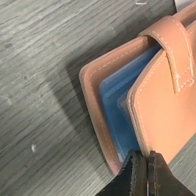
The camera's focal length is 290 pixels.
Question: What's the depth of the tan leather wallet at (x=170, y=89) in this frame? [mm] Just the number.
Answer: 147

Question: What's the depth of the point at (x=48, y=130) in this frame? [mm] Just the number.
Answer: 142

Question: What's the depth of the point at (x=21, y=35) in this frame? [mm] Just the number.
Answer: 128

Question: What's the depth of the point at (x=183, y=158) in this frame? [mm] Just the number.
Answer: 212

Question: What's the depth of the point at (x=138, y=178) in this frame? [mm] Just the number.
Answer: 98

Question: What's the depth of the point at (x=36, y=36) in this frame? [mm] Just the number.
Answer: 131

